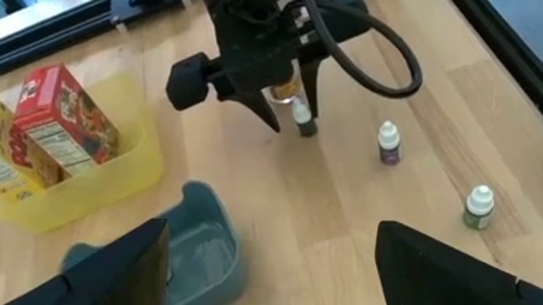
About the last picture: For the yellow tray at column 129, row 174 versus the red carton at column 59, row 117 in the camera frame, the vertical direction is down.
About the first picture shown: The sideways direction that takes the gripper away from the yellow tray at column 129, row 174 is right.
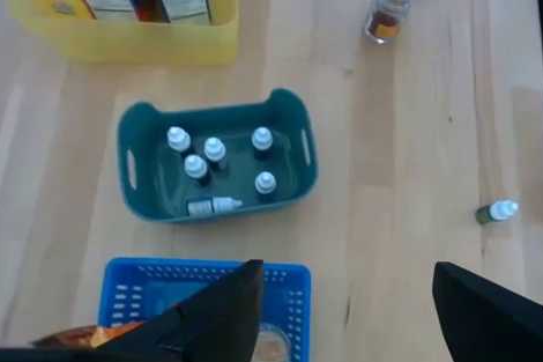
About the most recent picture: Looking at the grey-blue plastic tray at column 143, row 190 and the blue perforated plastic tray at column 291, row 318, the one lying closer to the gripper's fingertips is the blue perforated plastic tray.
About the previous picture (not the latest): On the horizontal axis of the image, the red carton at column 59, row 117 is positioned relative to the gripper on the left.
